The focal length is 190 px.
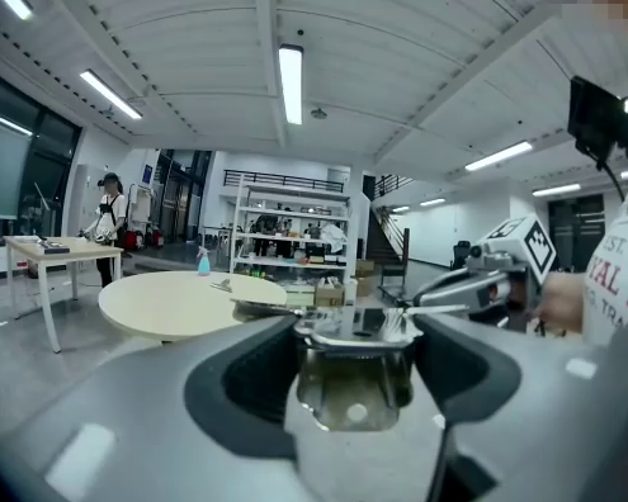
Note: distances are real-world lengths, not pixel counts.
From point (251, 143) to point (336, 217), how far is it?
227.3 centimetres

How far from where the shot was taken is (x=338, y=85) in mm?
1725

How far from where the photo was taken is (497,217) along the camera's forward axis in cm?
332.5

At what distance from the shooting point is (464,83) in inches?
40.78

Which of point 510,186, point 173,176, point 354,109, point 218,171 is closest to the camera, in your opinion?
point 354,109

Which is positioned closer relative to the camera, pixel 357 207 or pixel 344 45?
pixel 344 45

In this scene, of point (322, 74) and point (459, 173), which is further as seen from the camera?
point (459, 173)

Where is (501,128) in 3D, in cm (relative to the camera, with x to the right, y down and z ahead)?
(269.1, -172.6, 159.7)

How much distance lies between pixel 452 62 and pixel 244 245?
3875 mm

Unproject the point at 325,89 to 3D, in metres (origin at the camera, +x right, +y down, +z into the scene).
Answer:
(0.065, -1.938, 1.825)

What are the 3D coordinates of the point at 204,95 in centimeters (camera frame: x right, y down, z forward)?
(-163.0, -206.1, 203.2)

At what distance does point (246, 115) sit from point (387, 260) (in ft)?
18.565

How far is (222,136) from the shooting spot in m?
3.358

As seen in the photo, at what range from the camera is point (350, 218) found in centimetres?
351.2

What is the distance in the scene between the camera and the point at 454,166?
326.3 cm

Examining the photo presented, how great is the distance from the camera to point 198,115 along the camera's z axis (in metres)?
2.571

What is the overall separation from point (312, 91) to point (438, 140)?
220.8 centimetres

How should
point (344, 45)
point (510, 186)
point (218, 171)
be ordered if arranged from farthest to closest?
point (218, 171) → point (510, 186) → point (344, 45)

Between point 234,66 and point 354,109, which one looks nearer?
point 234,66

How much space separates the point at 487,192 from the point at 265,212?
5.297 meters

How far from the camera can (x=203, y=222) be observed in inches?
250.74

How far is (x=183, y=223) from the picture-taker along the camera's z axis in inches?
246.25

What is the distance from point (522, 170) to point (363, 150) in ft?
12.126
